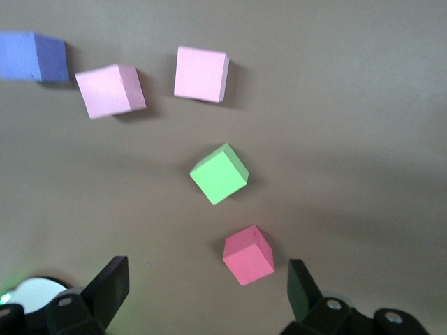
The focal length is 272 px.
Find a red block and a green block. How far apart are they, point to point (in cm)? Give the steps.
Red block: at (248, 255), depth ≈ 41.6 cm
Green block: at (218, 174), depth ≈ 38.0 cm
Gap in the image plane ≈ 13.4 cm
Depth gap = 41.6 − 38.0 = 3.6 cm
Straight-line distance = √(gap in the image plane² + depth gap²) = √(13.4² + 3.6²) = 13.9 cm
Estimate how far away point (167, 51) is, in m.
0.395
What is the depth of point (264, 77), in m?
0.394
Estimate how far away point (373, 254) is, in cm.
46.1
